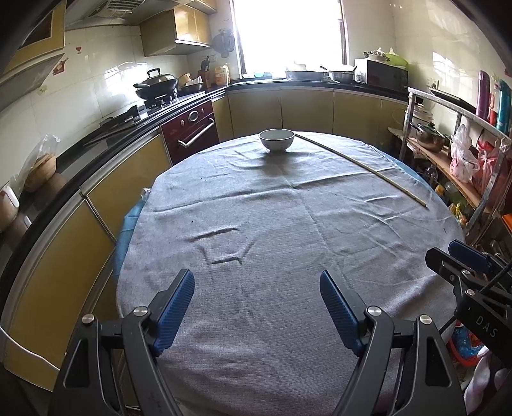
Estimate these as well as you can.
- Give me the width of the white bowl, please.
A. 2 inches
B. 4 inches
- B. 4 inches
